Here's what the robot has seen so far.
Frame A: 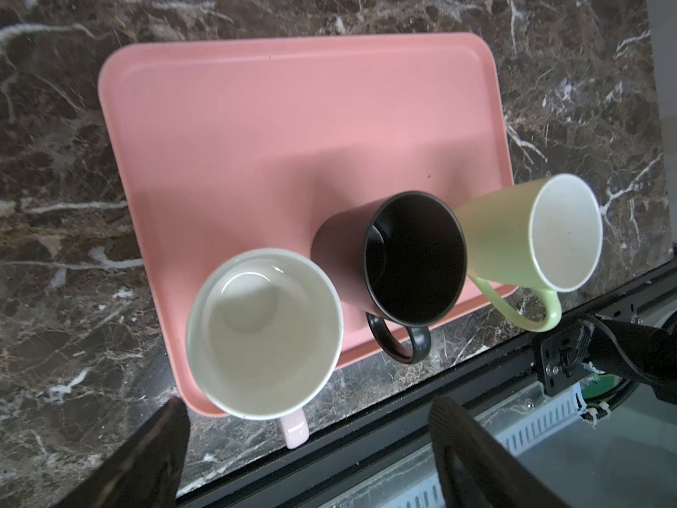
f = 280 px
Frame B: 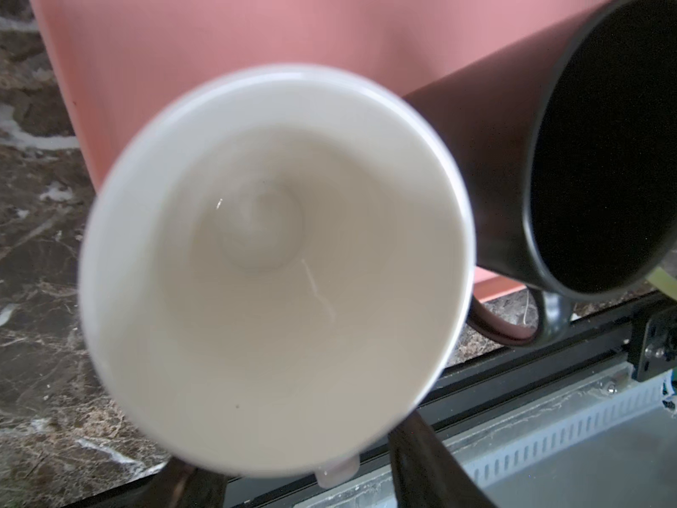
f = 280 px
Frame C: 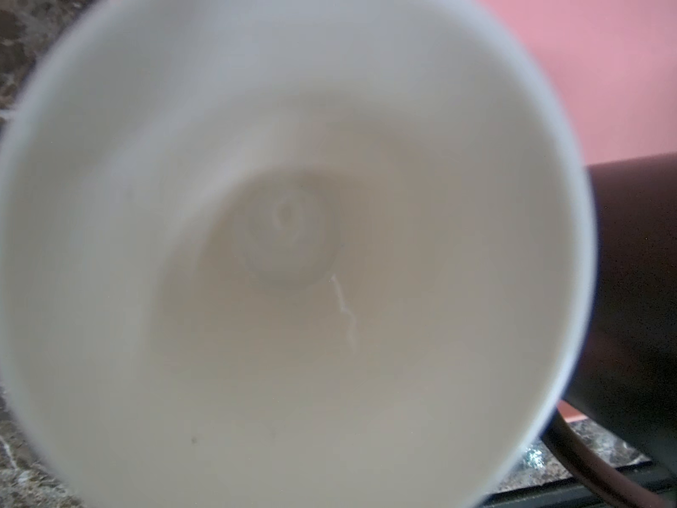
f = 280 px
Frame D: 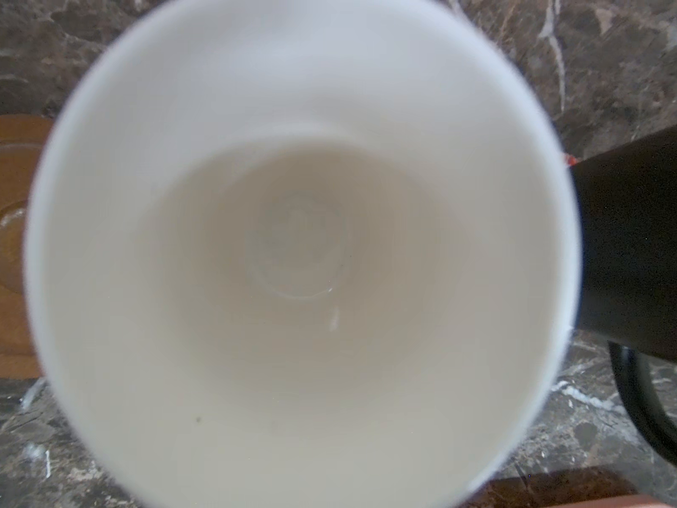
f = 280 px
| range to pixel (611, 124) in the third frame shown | 16.3 centimeters |
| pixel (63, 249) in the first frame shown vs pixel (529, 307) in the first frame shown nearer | Pixel (63, 249) in the first frame shown |
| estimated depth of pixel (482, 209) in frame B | 9.2 centimeters |
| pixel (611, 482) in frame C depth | 12.3 centimeters |
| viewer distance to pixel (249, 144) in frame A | 23.4 centimeters |
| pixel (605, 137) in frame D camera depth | 19.7 centimeters |
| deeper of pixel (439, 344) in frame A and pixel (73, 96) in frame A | Pixel (439, 344) in frame A |
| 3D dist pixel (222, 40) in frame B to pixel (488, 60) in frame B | 11.0 centimeters |
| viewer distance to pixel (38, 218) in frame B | 11.6 centimeters |
